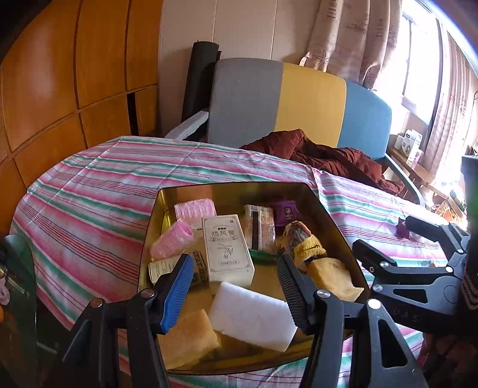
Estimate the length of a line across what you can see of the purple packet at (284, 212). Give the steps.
Real span ~ 4.2 cm
Edge pixels: (274, 215), (297, 209)
Span in the image = sqrt((297 - 274)**2 + (215 - 209)**2) = 24 px
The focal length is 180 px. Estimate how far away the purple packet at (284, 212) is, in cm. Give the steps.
Distance = focal length * real span / span in the image = 180 * 4.2 / 24 = 31.5 cm
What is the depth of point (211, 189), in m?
0.321
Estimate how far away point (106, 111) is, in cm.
69.3
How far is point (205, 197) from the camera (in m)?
0.328
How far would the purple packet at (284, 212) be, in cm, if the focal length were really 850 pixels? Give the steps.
Distance = focal length * real span / span in the image = 850 * 4.2 / 24 = 148.8 cm
